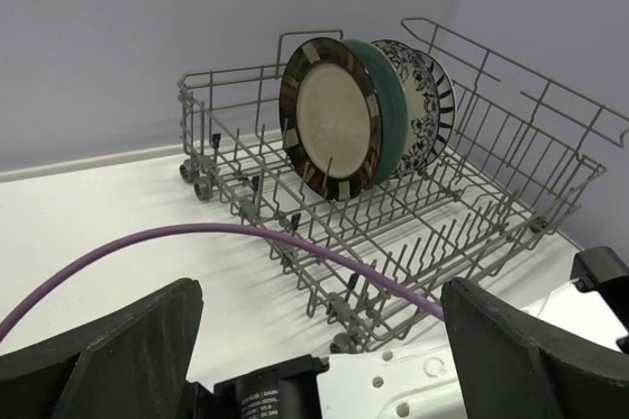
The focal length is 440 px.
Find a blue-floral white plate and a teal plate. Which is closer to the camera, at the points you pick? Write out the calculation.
Blue-floral white plate: at (417, 79), depth ≈ 65.9 cm
Teal plate: at (386, 83), depth ≈ 55.4 cm
Comparison: 55.4 < 65.9
Closer: teal plate
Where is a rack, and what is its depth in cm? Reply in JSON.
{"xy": [511, 176], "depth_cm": 86.0}
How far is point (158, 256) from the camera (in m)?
0.562
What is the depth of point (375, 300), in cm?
52.5
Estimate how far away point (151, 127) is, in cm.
70.8
